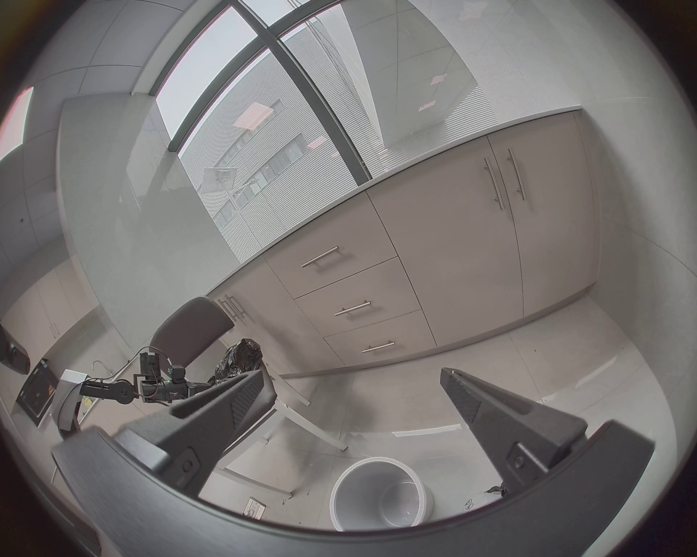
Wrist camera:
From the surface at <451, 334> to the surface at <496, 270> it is 30.5 centimeters.
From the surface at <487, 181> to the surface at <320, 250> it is 54.2 centimeters.
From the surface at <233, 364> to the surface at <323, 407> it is 53.6 centimeters.
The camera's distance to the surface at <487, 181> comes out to 40.2 centimeters.
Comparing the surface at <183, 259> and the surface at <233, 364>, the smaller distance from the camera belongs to the surface at <233, 364>.
